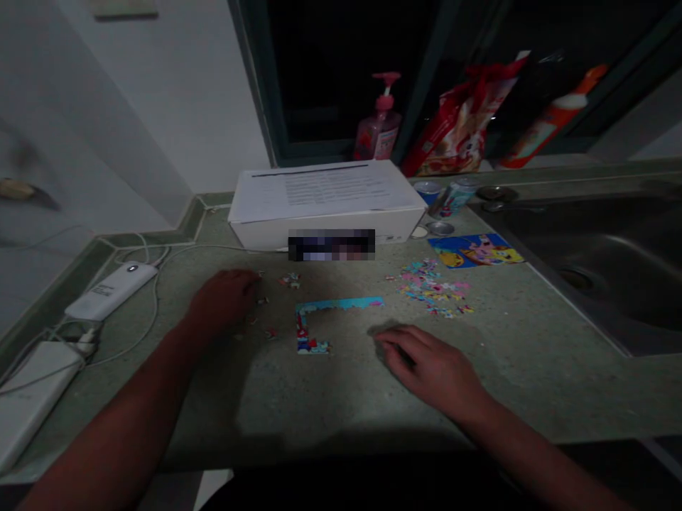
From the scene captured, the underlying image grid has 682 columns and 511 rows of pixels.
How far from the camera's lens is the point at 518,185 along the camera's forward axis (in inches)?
25.86

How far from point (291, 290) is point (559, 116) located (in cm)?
74.0

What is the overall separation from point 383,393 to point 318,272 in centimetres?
25.2

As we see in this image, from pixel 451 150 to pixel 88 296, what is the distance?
2.734 ft

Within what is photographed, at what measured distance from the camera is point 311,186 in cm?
43.1

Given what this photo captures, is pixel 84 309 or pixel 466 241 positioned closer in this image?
pixel 84 309

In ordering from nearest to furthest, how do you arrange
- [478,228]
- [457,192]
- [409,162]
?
[457,192]
[478,228]
[409,162]

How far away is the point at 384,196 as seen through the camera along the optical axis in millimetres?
412

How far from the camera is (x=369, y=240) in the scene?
1.433 feet

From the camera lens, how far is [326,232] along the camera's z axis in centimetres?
42.2

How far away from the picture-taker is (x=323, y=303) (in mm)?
383

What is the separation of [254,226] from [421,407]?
0.440 m

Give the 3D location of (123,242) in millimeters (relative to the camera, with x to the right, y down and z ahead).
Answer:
(-508, -40, 445)

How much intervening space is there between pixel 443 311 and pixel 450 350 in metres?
0.111

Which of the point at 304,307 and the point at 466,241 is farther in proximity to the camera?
the point at 466,241

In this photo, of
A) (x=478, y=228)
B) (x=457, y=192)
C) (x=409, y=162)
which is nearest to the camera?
(x=457, y=192)

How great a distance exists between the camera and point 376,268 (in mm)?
444

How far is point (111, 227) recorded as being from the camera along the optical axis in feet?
1.301

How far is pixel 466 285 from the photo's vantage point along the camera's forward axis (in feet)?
1.409

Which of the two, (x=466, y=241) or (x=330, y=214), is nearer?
(x=330, y=214)

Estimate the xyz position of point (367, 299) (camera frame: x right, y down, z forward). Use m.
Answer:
(0.044, 0.102, 0.394)

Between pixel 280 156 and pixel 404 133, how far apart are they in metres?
0.333

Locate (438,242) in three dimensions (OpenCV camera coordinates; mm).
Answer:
(205, -38, 506)
